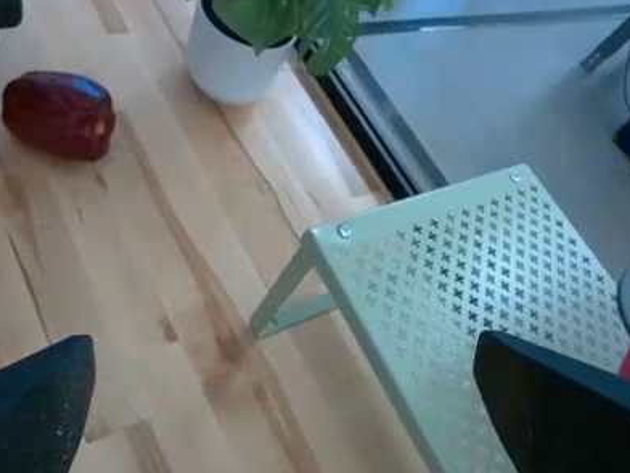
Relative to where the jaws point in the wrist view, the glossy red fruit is 3.4cm up.
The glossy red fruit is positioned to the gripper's left.
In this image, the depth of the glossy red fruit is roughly 39.4cm.
